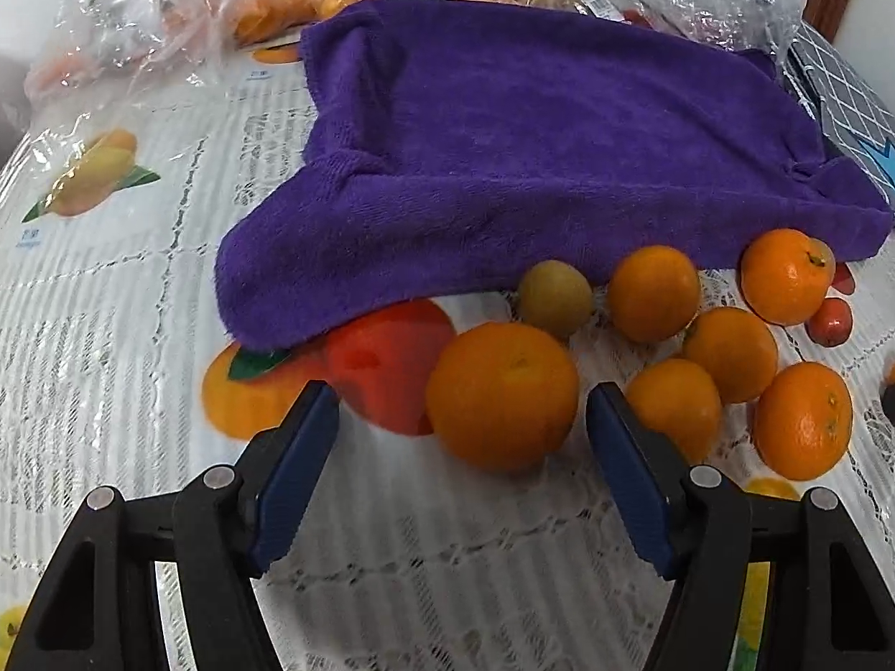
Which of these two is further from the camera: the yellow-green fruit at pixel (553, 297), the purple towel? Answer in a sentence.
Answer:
As for the yellow-green fruit at pixel (553, 297) and the purple towel, the farther away is the purple towel.
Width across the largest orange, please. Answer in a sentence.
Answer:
The largest orange has a width of 3.8 cm.
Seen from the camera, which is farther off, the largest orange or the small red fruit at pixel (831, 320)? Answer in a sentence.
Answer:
Comparing the small red fruit at pixel (831, 320) and the largest orange, the more distant object is the small red fruit.
